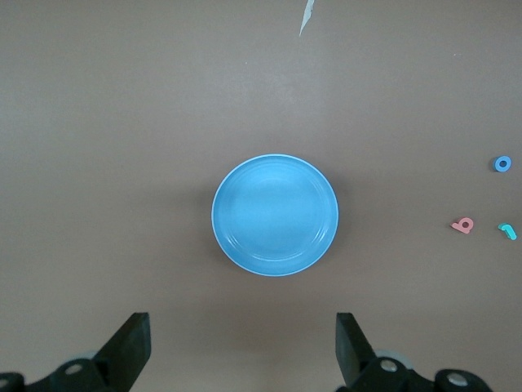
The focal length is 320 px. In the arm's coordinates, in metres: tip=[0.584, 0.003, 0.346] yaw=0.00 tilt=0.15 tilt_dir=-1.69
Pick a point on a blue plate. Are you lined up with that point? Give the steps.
Blue plate: at (275, 214)
Spot straight below the gripper: (260, 186)
Error right in the picture: about 0.022 m
Error up in the picture: about -0.047 m
Picture right, in the arm's axes = (cos(yaw), sin(yaw)) = (cos(0.00), sin(0.00)) = (1.000, 0.000)
Picture up, in the arm's axes = (-sin(yaw), cos(yaw)) = (0.000, 1.000)
Move = error right * picture right + error up * picture up = 0.022 * (1.000, 0.000) + (-0.047) * (0.000, 1.000) = (0.022, -0.047) m
Goal = tip + move = (0.584, 0.003) + (0.022, -0.047) = (0.606, -0.044) m
Length of the move = sqrt(0.022^2 + (-0.047)^2) = 0.052 m
Lined up (within 0.02 m)? 0.052 >= 0.02, so no
